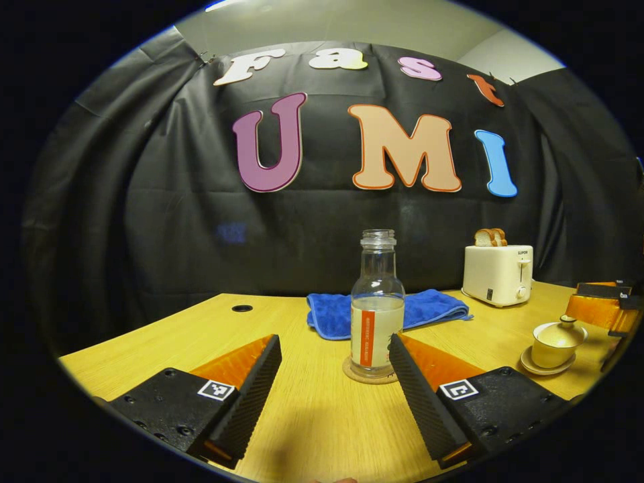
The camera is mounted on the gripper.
Straight-line distance, pixel [430, 176] to the bottle @ [378, 305]: 0.513 m.
Pixel [293, 271] sits 0.588 m from the camera.
The coaster @ [353, 376] appears at a camera distance of 0.199 m.
The z-distance from the camera to pixel [476, 349] is 0.209 m.
The camera's distance to the bottle @ [378, 305] comes out to 0.189 m.
Pixel [298, 219] sits 0.574 m from the camera.
